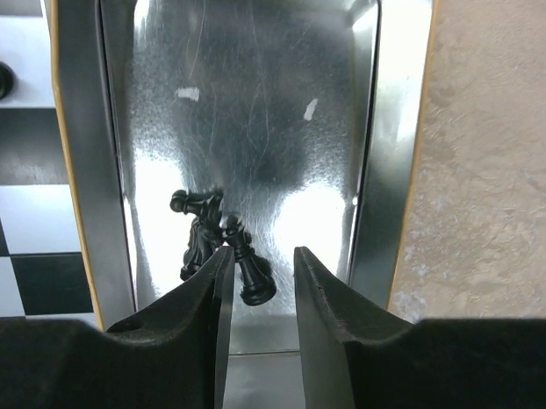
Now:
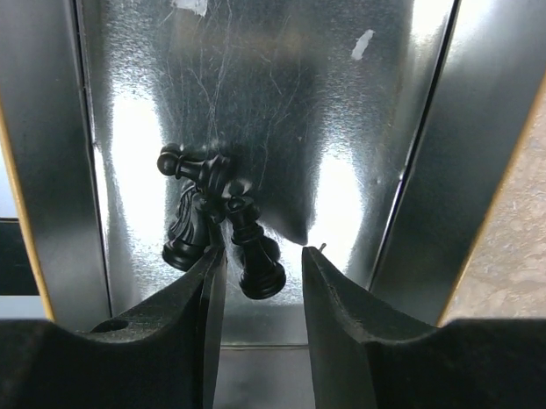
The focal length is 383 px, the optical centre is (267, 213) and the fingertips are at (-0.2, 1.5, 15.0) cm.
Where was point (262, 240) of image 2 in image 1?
[254, 259]
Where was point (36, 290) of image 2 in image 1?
[90, 308]
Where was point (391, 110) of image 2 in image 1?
[339, 153]
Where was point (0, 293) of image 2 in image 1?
[55, 312]
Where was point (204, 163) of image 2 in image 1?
[203, 202]
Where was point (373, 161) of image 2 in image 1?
[332, 192]
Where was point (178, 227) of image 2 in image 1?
[190, 253]
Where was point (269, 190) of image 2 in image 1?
[255, 219]
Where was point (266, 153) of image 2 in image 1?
[250, 191]
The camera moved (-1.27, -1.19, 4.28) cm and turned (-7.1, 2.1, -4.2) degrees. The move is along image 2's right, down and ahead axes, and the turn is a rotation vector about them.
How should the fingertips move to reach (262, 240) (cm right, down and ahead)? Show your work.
In image 1: (254, 259)
Lens distortion: small
Without the rotation = (254, 259) rotated by (7.1, -2.1, 4.2) degrees = (238, 210)
Parallax in y = 210 - 240 = -30 px
Pixels from centre = 210 - 213 = -3 px
Depth = (focal length * move down - pixels from centre * move ahead) / parallax = (383 * (-1.19) - (-3) * 4.28) / (-30) = (-455.77 - (-12.84)) / (-30) = -442.93 / (-30) = 14.8 cm
Right of the camera = (x - centre x) * depth / focal length = (262 - 267) * 14.8 / 383 = -0.2 cm
Down from the camera = (y - centre y) * depth / focal length = (240 - 213) * 14.8 / 383 = 1.0 cm
Offset = (right, down, depth) - fingertips = (-0.2, 1.0, 14.8) - (-0.2, 1.5, 15.0) = (0.0, -0.5, -0.2) cm
Would the fingertips close on that exact spot? yes
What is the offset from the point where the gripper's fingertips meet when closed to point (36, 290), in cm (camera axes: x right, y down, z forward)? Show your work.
In image 1: (90, 308)
Lens distortion: small
Without the rotation = (90, 308) rotated by (7.1, -2.1, 4.2) degrees = (72, 247)
Parallax in y = 247 - 290 = -43 px
Pixels from centre = 247 - 213 = 34 px
Depth = (focal length * move down - pixels from centre * move ahead) / parallax = (383 * (-1.19) - 34 * 4.28) / (-43) = (-455.77 - 145.52) / (-43) = -601.29 / (-43) = 14.0 cm
Right of the camera ≈ -8.6 cm
Down from the camera ≈ 2.9 cm
Offset = (right, down, depth) - fingertips = (-8.6, 2.9, 14.0) - (-0.2, 1.5, 15.0) = (-8.4, 1.4, -1.0) cm
Would the fingertips close on that exact spot? no
